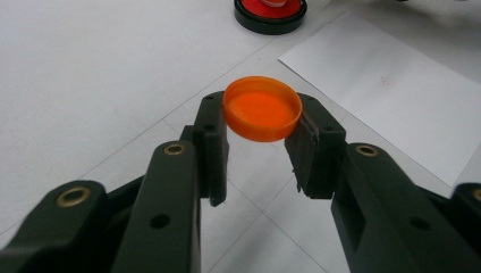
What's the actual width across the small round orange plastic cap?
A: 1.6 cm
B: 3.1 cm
B: 3.1 cm
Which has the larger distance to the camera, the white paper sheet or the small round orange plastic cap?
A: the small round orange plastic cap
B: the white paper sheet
B: the white paper sheet
